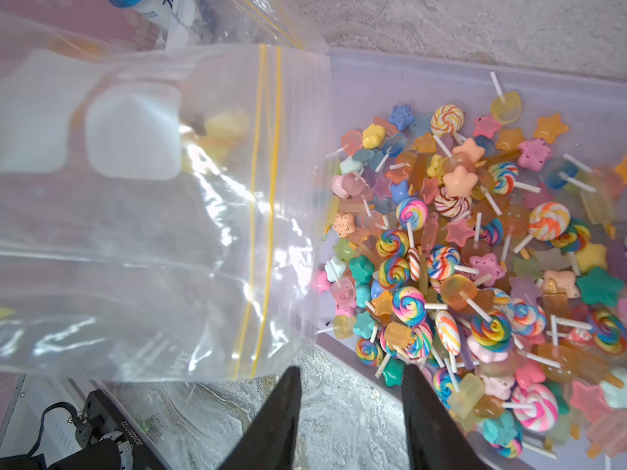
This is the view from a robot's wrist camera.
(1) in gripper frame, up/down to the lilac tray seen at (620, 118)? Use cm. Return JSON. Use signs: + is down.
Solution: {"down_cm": -7.0}
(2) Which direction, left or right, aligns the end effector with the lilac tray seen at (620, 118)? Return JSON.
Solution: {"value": "right"}
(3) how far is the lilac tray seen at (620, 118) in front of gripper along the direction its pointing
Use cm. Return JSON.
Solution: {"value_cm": 14.5}
